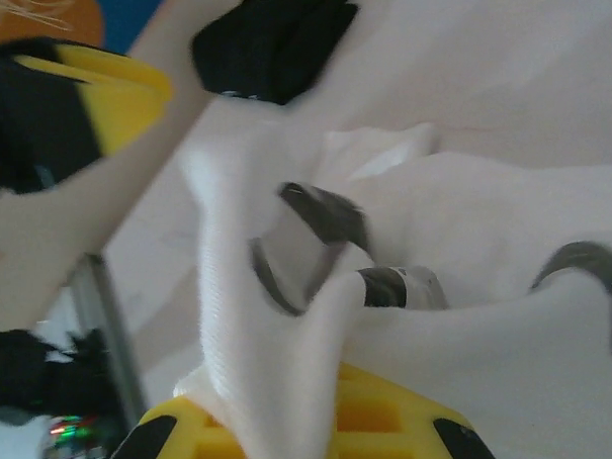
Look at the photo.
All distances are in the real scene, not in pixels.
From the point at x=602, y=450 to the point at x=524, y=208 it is 0.147 m.
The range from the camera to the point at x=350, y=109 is 0.432 m.
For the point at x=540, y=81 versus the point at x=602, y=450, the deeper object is the point at x=540, y=81.
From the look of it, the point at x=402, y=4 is 0.453 m from the camera.
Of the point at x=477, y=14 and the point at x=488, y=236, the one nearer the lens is the point at x=488, y=236.
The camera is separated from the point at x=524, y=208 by 0.271 m.
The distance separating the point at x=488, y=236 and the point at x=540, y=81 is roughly 0.137 m.
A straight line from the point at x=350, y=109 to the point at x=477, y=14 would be 0.147 m long.
